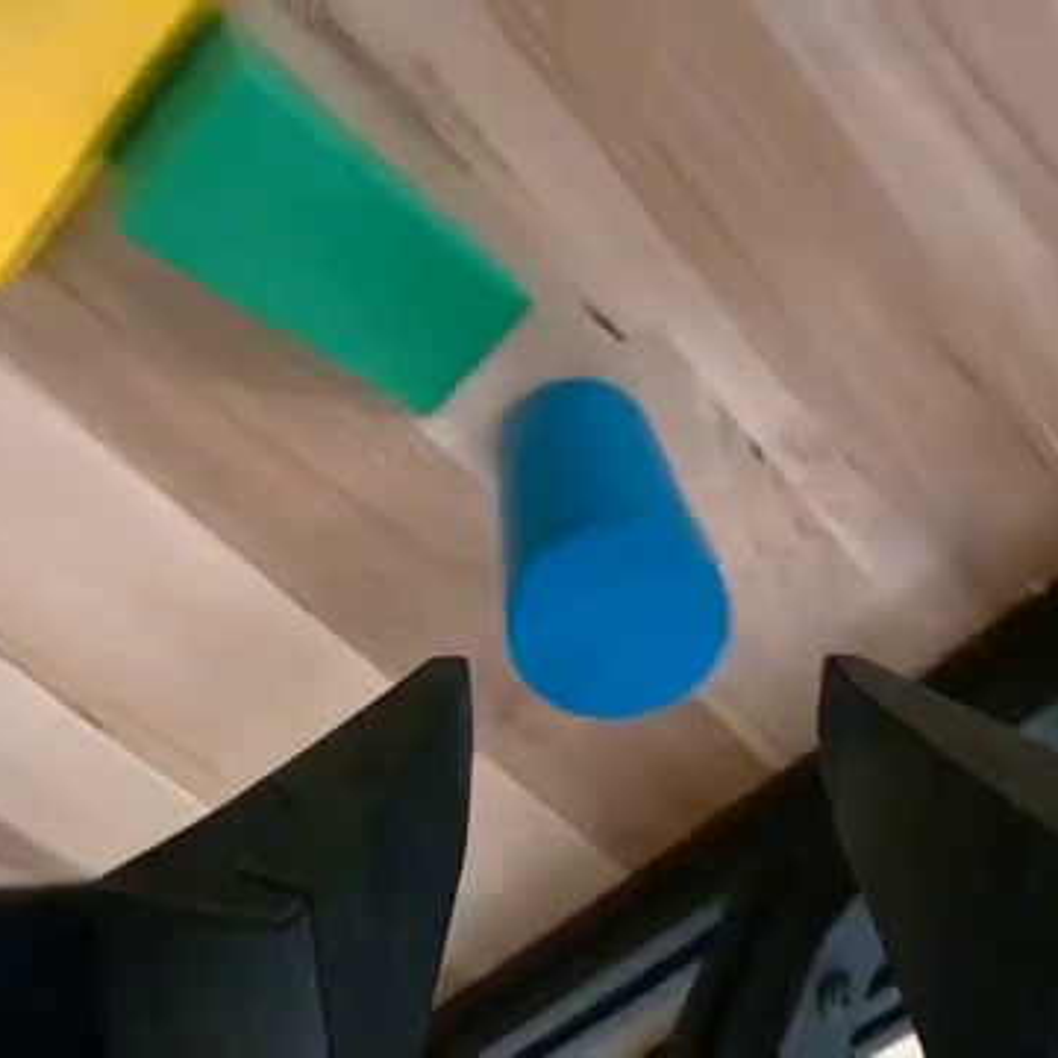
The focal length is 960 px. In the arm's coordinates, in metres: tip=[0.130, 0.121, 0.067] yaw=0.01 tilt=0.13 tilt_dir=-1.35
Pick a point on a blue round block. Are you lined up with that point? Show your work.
Blue round block: pixel (609, 559)
Spot straight below the gripper: (639, 597)
Offset right in the picture ≈ -0.004 m
Offset up in the picture ≈ 0.005 m
Picture right, in the arm's axes = (cos(yaw), sin(yaw)) = (cos(0.01), sin(0.01)) = (1.000, 0.010)
Picture up, in the arm's axes = (-sin(yaw), cos(yaw)) = (-0.010, 1.000)
Move = offset right · picture right + offset up · picture up = -0.004 · (1.000, 0.010) + 0.005 · (-0.010, 1.000) = (-0.004, 0.005) m
New position = tip + move = (0.130, 0.121) + (-0.004, 0.005) = (0.126, 0.126) m
Length of the move = √((-0.004)² + 0.005²) = 0.006 m
Lined up (within 0.02 m)? 0.006 < 0.02, so yes
